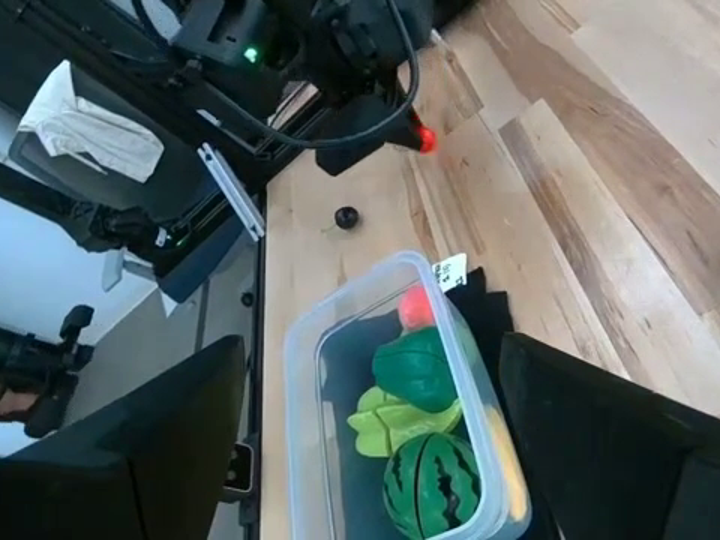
Which one is more distant from the lens: the spot at pixel x=617, y=507 or the spot at pixel x=525, y=176? Reply in plain English.

The spot at pixel x=525, y=176 is further away.

I need the actual distance from the spot at pixel x=525, y=176 to the spot at pixel x=617, y=507, not the on-screen one. Reply in plain English.

Somewhere around 13.5 inches.

From this vantage point, how far off is the spot at pixel x=183, y=321? Reply in plain English.

103.2 inches from the camera.

Please identify which of the spot at pixel x=348, y=116 and the spot at pixel x=215, y=314 is nearest the camera. Reply in plain English.

That's the spot at pixel x=348, y=116.

Could you estimate how far the spot at pixel x=48, y=200 is from the camera? Reply in plain English.

I'd estimate 28.9 inches.

Using depth, how far is the spot at pixel x=348, y=116 from the spot at pixel x=215, y=314? Reply in plain English.

Around 86.9 inches, point to point.

